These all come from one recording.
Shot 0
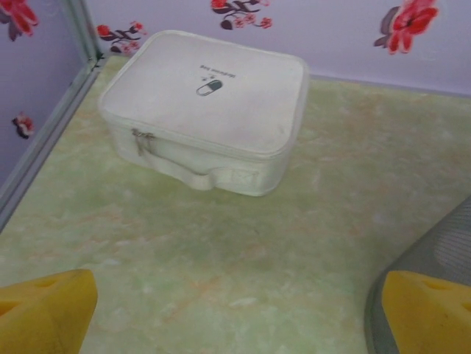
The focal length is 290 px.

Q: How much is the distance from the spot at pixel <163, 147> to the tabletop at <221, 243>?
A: 13.7 cm
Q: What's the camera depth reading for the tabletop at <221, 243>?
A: 35.9 cm
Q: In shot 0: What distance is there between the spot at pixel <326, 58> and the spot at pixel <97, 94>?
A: 44.2 cm
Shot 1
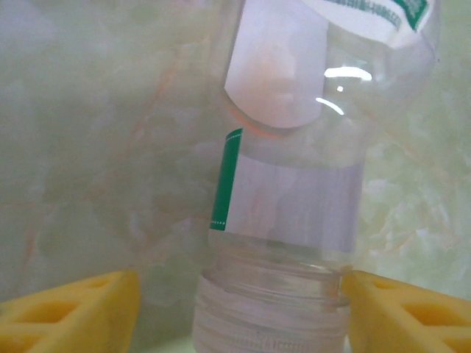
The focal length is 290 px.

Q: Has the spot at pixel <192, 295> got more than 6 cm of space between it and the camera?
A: yep
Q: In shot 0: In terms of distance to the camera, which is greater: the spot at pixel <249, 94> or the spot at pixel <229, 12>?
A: the spot at pixel <229, 12>
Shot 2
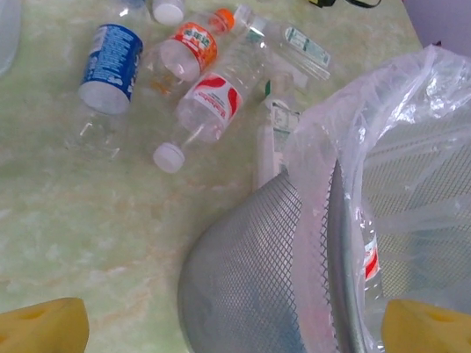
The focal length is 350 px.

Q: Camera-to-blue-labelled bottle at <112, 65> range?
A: 35.2 cm
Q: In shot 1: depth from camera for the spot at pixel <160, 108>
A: 11.2 cm
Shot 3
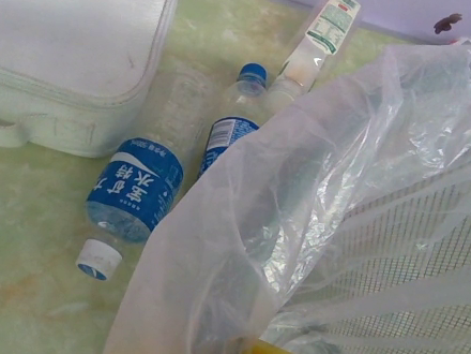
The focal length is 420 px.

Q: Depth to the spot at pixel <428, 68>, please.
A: 13.7 cm
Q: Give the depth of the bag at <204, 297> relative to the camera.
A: 7.3 cm
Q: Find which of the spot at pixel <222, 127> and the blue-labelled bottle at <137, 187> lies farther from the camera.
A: the spot at pixel <222, 127>
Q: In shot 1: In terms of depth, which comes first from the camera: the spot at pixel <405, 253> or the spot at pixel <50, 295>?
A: the spot at pixel <50, 295>
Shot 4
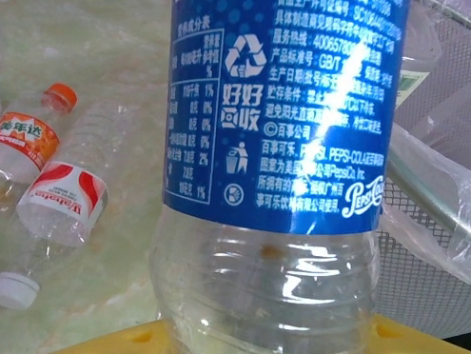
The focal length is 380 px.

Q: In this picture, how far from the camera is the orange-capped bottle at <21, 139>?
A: 35.1 cm
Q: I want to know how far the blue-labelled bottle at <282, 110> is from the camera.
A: 6.6 cm
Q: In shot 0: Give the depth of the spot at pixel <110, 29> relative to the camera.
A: 57.2 cm
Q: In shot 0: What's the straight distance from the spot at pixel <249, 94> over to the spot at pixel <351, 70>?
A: 32.1 cm
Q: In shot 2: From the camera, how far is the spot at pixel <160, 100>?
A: 43.3 cm
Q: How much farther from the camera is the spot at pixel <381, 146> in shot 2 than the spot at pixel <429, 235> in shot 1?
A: 15.4 cm
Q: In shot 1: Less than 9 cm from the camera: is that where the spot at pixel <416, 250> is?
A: nope
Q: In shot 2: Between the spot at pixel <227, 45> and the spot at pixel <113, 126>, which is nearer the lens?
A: the spot at pixel <113, 126>
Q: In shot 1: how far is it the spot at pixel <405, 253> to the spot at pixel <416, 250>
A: 0.7 cm
